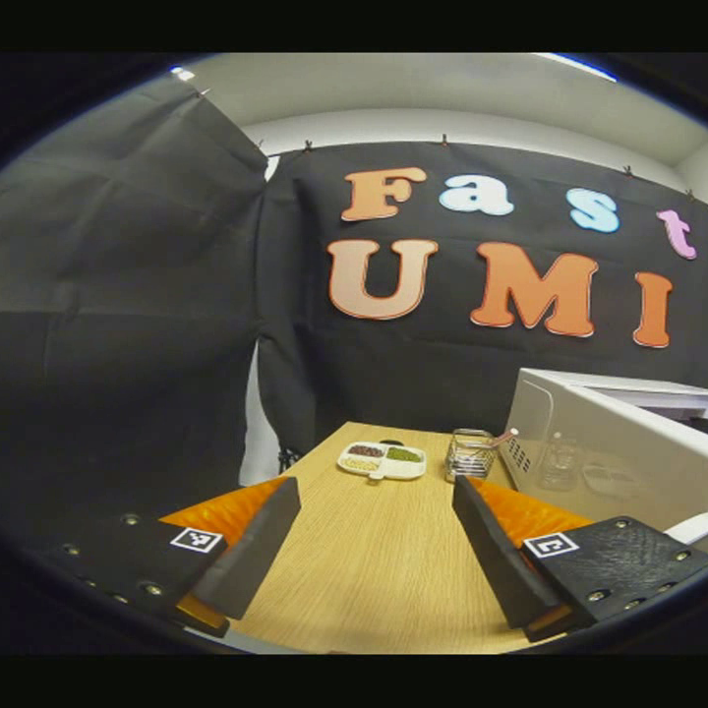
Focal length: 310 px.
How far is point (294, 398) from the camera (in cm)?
103.6
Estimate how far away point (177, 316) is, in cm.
65.5
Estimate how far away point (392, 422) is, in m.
0.925
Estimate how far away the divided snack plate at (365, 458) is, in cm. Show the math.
True span ≈ 17.7 cm
Edges: (338, 458), (426, 465)
Apparent span = √((426 − 338)² + (465 − 458)²) = 88 px
Distance = focal length × true span ÷ apparent span = 310 × 17.7 ÷ 88 = 62.4 cm
